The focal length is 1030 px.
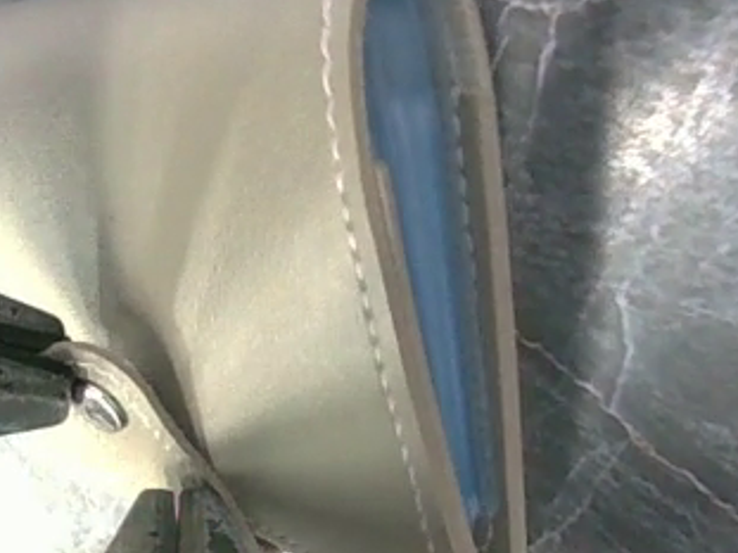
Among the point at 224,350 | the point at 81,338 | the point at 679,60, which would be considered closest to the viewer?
the point at 679,60

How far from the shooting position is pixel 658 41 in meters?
0.096

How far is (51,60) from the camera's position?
0.125m

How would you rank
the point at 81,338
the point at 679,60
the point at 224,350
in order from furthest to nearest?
1. the point at 81,338
2. the point at 224,350
3. the point at 679,60

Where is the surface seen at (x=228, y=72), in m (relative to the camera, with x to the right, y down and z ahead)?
(-0.014, -0.020, 0.103)

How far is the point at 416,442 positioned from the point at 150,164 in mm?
43

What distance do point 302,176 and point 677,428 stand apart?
44mm

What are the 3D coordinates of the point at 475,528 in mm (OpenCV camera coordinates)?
(11, 28, 114)

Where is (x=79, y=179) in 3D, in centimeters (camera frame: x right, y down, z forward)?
(-3.6, -1.2, 12.6)

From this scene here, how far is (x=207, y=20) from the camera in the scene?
0.346 feet

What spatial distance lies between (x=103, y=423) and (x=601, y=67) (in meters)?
0.082

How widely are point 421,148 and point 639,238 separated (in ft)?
0.072

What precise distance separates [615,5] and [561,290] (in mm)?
28

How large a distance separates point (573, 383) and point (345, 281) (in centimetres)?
2.8

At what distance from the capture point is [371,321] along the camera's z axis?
0.335 ft

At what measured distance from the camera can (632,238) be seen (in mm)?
103

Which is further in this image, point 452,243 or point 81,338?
point 81,338

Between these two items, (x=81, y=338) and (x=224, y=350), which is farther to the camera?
(x=81, y=338)

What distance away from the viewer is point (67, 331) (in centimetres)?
14.3

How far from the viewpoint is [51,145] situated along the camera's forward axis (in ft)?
0.419

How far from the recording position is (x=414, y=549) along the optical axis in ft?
0.371

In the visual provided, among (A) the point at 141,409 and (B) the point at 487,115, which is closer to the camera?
(B) the point at 487,115

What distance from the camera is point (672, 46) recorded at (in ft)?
0.313
